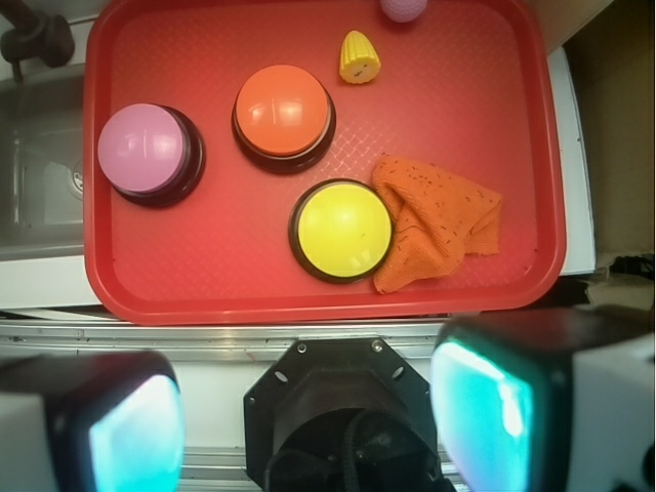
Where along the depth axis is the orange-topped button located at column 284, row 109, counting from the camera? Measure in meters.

Around 0.259 meters.

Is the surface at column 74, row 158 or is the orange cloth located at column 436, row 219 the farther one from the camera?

The surface at column 74, row 158.

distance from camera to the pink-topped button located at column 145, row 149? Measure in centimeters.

Around 26.0 centimeters.

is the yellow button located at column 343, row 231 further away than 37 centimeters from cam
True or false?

False.

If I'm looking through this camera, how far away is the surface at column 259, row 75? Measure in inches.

Around 10.2 inches.

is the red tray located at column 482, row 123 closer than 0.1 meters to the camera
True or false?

False.

